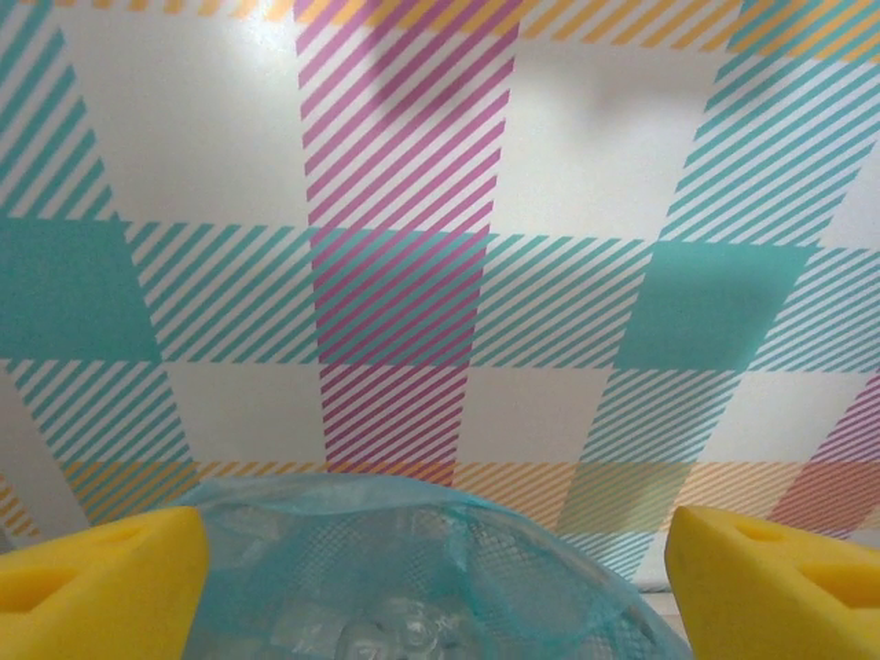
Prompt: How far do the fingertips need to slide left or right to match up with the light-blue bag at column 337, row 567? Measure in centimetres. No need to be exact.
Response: About 4cm left.

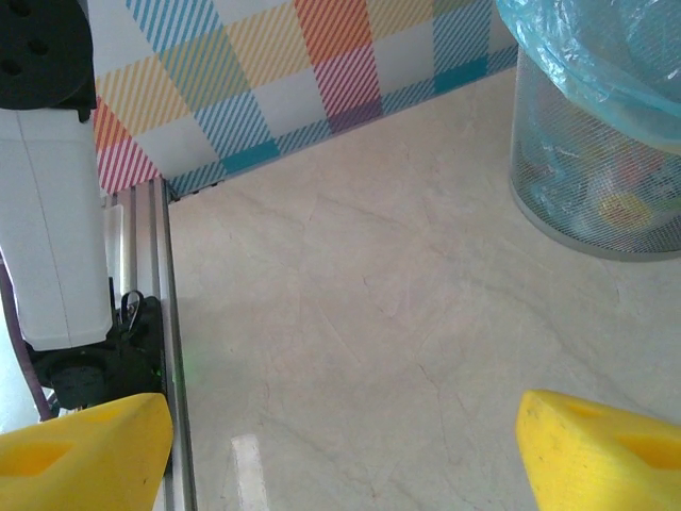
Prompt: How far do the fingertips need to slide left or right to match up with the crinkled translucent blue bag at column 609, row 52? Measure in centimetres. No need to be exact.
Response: About 16cm right.

